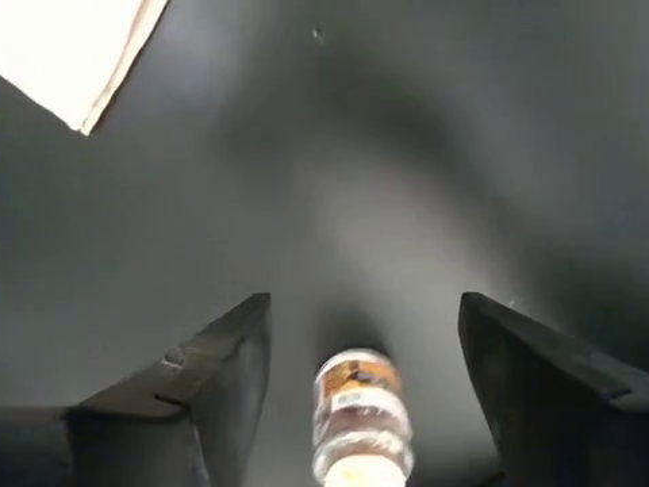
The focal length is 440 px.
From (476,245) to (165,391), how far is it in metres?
0.154

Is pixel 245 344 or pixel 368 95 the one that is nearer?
pixel 245 344

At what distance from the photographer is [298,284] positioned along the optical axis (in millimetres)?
196

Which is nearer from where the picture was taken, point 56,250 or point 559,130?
point 559,130

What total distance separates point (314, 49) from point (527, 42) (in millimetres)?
78

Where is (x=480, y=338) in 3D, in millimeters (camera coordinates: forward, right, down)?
(94, 34, 20)

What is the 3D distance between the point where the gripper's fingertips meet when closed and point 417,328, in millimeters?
101

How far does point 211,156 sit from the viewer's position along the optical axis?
17.5cm

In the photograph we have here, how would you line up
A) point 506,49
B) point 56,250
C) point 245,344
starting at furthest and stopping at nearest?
point 56,250 > point 506,49 > point 245,344

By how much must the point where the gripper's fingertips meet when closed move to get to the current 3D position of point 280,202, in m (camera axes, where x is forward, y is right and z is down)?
(0.073, -0.031, -0.034)

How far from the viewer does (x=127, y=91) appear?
0.166m

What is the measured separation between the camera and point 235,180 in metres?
0.178

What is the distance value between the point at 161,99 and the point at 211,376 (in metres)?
0.133

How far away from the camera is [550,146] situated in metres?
0.170

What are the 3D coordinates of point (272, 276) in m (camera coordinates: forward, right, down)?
(0.195, -0.023, 0.014)

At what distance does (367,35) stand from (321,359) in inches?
5.59

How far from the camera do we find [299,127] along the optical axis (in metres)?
0.170

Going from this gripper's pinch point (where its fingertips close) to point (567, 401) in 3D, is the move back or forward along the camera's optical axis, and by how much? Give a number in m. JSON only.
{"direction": "back", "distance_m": 0.043}

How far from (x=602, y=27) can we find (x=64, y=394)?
287mm

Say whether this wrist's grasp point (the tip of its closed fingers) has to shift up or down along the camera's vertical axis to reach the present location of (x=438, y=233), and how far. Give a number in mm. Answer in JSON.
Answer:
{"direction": "up", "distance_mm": 22}

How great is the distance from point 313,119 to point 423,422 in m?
0.160

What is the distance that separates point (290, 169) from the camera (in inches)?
6.94

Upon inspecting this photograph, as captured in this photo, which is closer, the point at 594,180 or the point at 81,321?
the point at 594,180

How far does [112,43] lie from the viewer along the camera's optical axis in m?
0.155

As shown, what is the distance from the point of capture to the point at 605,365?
6.9 centimetres

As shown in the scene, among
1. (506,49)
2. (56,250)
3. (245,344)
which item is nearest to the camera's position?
(245,344)

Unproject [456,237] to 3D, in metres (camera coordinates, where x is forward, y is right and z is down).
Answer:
(0.186, 0.056, -0.003)
